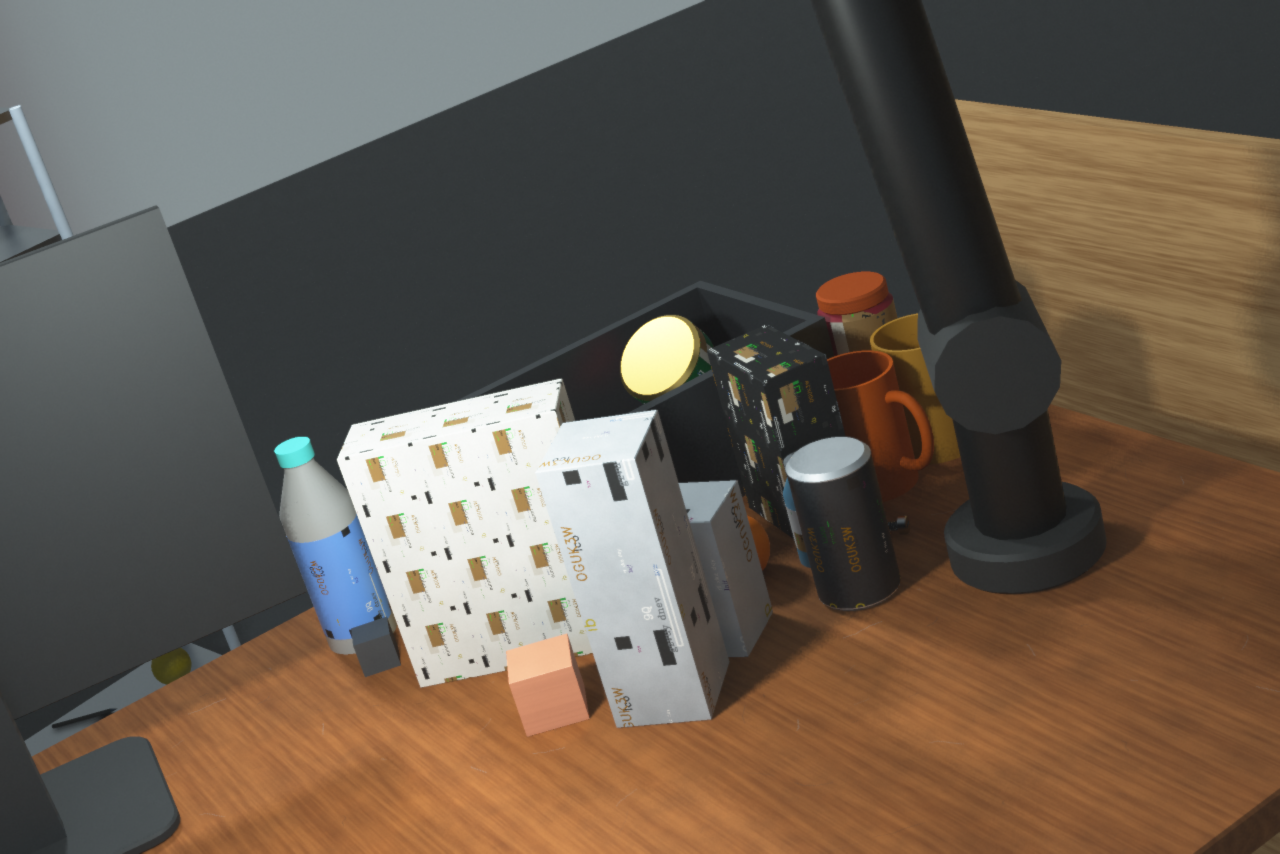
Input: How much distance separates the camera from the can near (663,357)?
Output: 1.72 m
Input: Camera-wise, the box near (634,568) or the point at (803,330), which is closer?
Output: the box near (634,568)
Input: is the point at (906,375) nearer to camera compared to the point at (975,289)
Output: no
